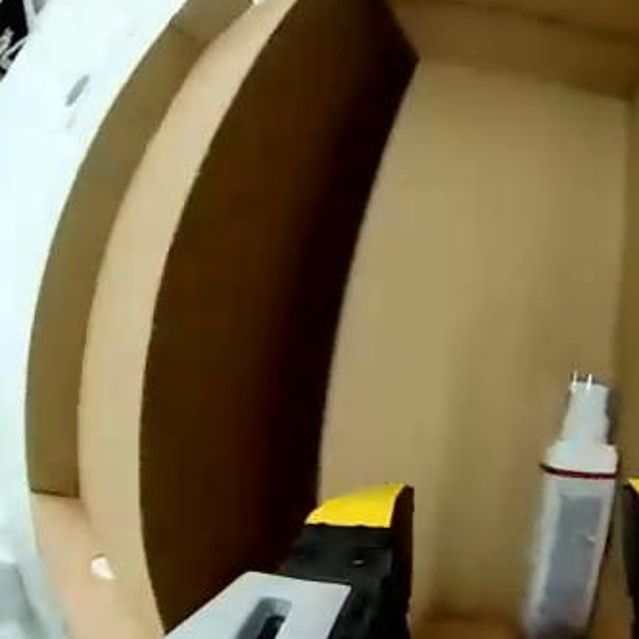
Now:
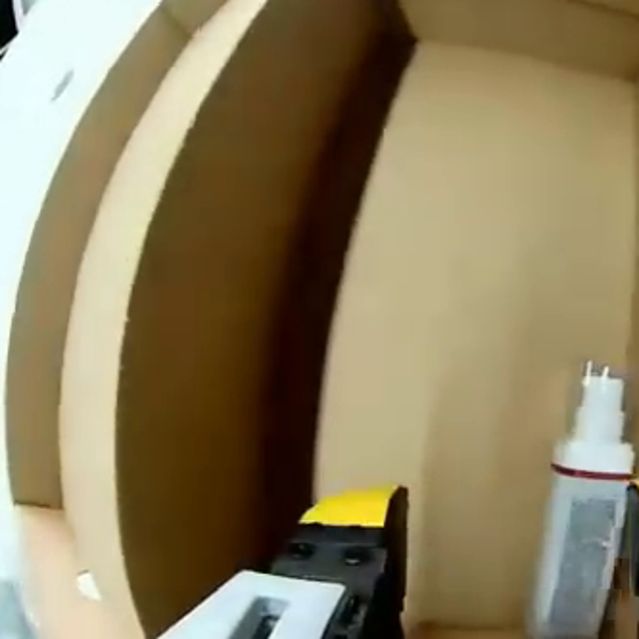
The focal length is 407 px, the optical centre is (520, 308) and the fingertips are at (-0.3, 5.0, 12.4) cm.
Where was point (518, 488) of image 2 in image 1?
[510, 486]
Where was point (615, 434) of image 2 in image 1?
[599, 437]
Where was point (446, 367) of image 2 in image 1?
[443, 371]
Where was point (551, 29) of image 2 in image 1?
[544, 49]
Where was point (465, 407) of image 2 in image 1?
[460, 409]
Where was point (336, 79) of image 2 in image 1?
[341, 96]
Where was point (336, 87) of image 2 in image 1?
[341, 103]
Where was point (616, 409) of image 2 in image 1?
[601, 413]
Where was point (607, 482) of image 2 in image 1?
[593, 482]
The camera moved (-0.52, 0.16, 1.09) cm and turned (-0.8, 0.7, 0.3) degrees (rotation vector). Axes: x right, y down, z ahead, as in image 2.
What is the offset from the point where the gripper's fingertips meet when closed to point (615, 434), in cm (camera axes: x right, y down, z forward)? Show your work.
Same point in image 1: (599, 437)
Lens distortion: small
With the camera's turn undone = (599, 437) rotated by (0.8, -0.7, -0.3) degrees = (594, 430)
Disparity in x = 594 − 615 = -21 px
Pixels from centre = 594 − 520 = 74 px
Depth = (focal length × move right − pixels from centre × move ahead) / disparity = (407 × (-0.52) − 74 × 1.09) / (-21) = (-211.64 − 80.66) / (-21) = -292.3 / (-21) = 13.9 cm
Right of the camera ≈ 3.4 cm
Down from the camera ≈ 4.6 cm
From the fingertips = (right, down, depth) − fingertips = (3.4, 4.6, 13.9) − (-0.3, 5.0, 12.4) = (3.7, -0.4, 1.5) cm
Between the fingers? no
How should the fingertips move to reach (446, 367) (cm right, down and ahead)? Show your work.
Same point in image 1: (443, 371)
Lens distortion: small
With the camera's turn undone = (443, 371) rotated by (0.8, -0.7, -0.3) degrees = (438, 366)
Disparity in x = 438 − 446 = -8 px, too small to triangulate
Depth by eye ≈ 15.6 cm
Right of the camera = (x − centre x) × depth / focal length = (446 − 520) × 15.6 / 407 = -2.8 cm
Down from the camera = (y − centre y) × depth / focal length = (367 − 308) × 15.6 / 407 = 2.3 cm
From the fingertips = (right, down, depth) − fingertips = (-2.8, 2.3, 15.6) − (-0.3, 5.0, 12.4) = (-2.5, -2.7, 3.2) cm
Between the fingers? no
